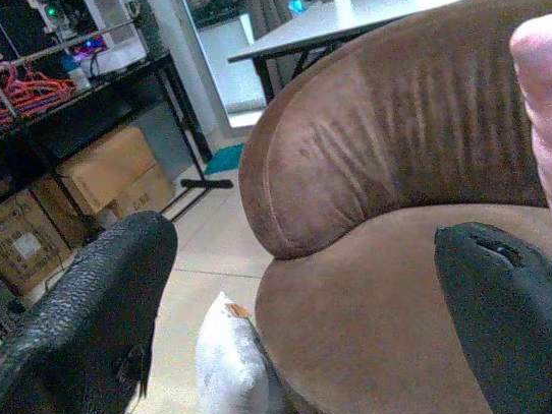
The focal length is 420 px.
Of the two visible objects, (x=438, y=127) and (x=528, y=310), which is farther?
(x=438, y=127)

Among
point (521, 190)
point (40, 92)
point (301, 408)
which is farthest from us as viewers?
point (40, 92)

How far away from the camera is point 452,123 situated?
0.797m

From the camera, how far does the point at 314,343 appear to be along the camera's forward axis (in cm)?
65.4

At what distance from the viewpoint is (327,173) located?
0.845 m

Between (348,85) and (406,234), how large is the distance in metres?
0.323

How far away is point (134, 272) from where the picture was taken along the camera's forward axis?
0.074 meters

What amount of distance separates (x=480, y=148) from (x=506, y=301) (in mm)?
800

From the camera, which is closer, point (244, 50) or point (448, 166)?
point (448, 166)

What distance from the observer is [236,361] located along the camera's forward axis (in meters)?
0.695

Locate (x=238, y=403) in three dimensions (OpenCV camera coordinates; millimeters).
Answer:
(-60, 315, 664)

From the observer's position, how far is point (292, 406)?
27.88 inches

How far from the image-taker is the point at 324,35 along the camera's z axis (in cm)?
103.1

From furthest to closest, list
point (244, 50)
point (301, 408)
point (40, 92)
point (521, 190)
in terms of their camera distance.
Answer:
point (40, 92) > point (244, 50) > point (521, 190) > point (301, 408)

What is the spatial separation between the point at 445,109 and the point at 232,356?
1.979ft

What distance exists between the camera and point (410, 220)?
847 millimetres

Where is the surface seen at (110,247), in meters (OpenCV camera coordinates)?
(-0.030, 0.007, 0.074)

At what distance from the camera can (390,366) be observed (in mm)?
570

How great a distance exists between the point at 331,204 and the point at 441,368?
394 mm

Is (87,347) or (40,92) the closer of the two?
(87,347)

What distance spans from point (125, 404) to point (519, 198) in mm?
865

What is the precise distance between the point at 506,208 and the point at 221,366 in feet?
1.974

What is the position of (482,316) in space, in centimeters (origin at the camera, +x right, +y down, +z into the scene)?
(4.1, 2.2, 8.3)
